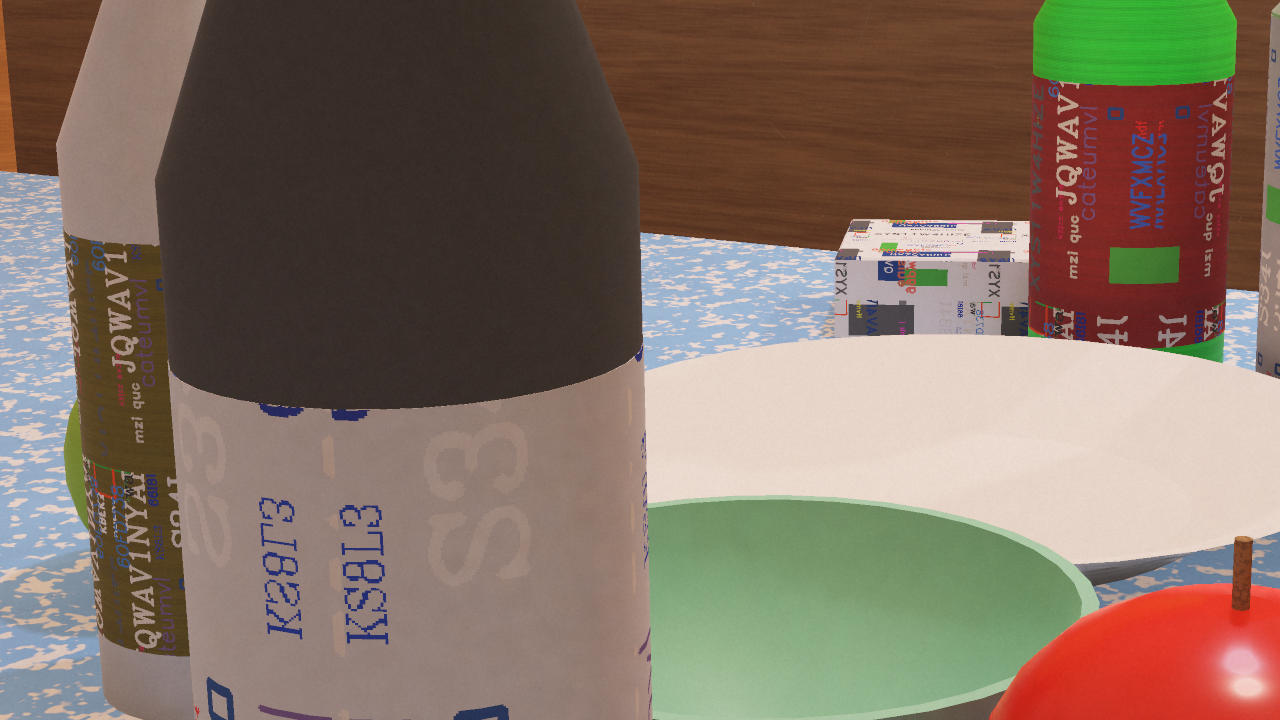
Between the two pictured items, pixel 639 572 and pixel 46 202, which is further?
pixel 46 202

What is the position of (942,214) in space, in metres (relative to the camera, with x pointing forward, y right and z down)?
(1.132, 0.148, -0.071)

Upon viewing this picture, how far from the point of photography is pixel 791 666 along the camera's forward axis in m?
0.457

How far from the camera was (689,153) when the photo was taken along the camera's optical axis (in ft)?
3.938

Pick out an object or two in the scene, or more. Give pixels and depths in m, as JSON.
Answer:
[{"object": "box", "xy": [932, 278], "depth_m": 0.762}]

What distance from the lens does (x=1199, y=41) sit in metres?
0.670

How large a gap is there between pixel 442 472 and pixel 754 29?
0.918m

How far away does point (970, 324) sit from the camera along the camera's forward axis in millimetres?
763

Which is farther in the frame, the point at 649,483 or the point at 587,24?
the point at 587,24

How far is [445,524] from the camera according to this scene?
0.883 ft

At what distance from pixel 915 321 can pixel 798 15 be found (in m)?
0.415

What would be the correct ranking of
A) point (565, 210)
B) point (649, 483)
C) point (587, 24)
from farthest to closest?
point (587, 24) → point (649, 483) → point (565, 210)

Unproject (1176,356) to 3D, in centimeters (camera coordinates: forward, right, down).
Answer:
(65.3, 15.2, -0.1)

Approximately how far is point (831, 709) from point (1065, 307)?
276 millimetres

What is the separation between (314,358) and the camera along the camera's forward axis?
0.265m

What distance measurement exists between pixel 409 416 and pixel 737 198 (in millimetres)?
933

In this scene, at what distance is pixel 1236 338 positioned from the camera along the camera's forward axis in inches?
29.96

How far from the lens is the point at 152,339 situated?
448 mm
